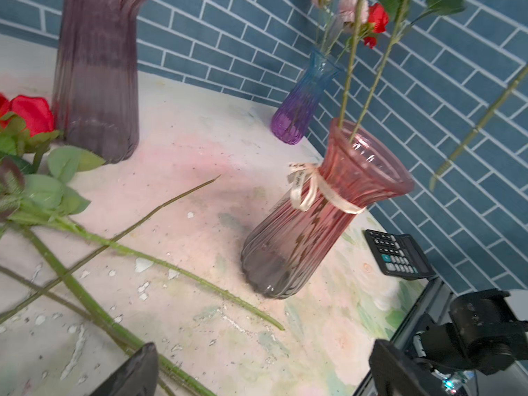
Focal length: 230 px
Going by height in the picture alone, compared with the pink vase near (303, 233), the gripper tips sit lower.
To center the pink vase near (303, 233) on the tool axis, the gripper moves 4.8 cm to the right and 4.9 cm down.
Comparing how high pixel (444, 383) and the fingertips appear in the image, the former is lower.
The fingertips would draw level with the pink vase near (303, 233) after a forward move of 16.7 cm.
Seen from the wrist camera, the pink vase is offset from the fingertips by 4.8 cm to the right.
